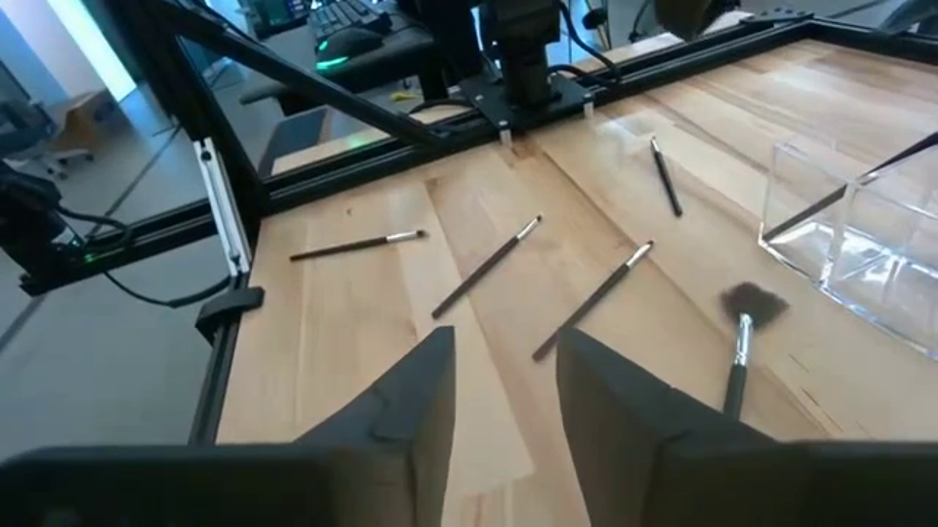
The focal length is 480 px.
Query: Looking at the image, does the brush at 754,306 sit to the right of the end effector? Answer yes or no.
Result: yes
Query: How far ahead of the fingertips is the brush at 754,306, measured along the gripper's pointing direction? I need it in centimeters.
Result: ~18 cm
